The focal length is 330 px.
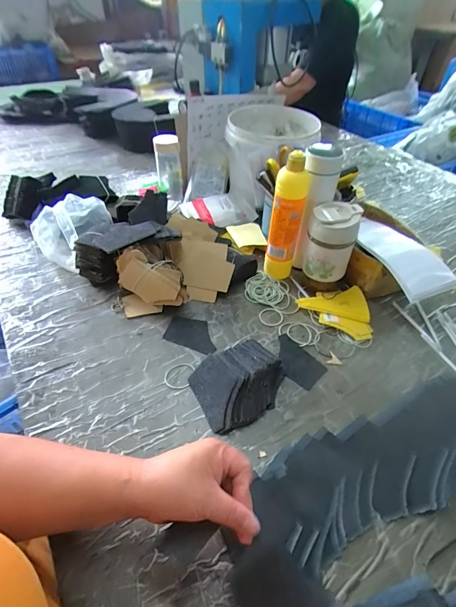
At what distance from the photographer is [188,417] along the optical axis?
1.479 ft

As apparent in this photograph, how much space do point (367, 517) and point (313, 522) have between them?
65 millimetres

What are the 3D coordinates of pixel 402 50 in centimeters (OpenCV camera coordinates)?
(108.2, -156.8, 205.7)

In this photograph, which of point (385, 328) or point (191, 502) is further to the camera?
point (385, 328)

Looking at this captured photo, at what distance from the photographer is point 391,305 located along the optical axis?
24.03 inches

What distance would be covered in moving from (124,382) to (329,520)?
0.31 m

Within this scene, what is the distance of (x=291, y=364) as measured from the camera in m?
0.51

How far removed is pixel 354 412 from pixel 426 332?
21.9 centimetres

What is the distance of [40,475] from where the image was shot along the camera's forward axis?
0.30m

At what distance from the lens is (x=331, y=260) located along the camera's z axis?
56.8 cm

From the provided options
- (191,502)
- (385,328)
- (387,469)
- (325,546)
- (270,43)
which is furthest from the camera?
(270,43)

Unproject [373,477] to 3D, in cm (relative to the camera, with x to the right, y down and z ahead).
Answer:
(17.3, 20.8, 39.5)

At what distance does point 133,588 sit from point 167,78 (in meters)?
1.77

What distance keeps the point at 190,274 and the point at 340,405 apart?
334mm

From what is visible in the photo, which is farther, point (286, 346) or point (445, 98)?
point (445, 98)

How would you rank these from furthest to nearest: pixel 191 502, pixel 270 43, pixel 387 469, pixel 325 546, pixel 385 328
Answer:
pixel 270 43 > pixel 385 328 > pixel 387 469 > pixel 325 546 > pixel 191 502

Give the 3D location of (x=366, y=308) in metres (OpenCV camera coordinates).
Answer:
(0.245, 0.008, 0.585)

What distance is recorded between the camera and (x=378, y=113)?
209.5cm

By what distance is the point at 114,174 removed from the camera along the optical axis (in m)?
0.97

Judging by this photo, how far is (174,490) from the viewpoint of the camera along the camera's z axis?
0.29 metres

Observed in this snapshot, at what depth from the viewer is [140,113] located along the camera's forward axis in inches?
44.51

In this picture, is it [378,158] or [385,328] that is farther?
[378,158]

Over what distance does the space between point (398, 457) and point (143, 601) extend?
31.4 centimetres
